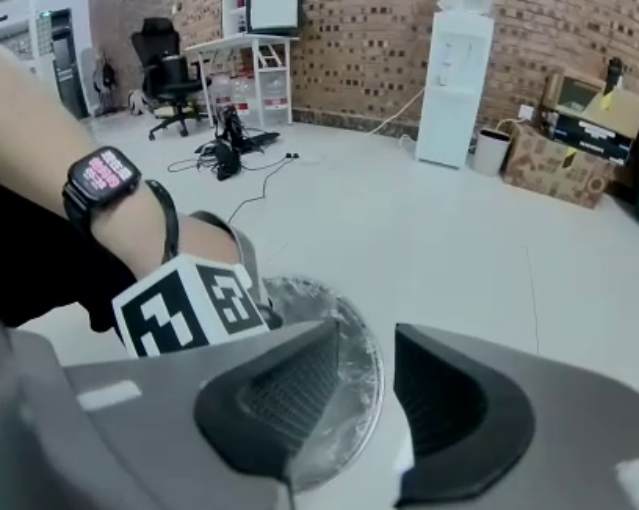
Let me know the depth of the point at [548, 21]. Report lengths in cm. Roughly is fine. 52 cm
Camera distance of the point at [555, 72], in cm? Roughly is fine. 64 cm
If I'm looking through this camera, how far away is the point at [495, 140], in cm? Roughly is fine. 94 cm
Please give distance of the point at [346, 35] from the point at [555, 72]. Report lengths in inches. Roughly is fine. 58 in
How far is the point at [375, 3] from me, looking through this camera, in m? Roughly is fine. 1.03 m
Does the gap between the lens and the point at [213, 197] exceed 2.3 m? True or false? False
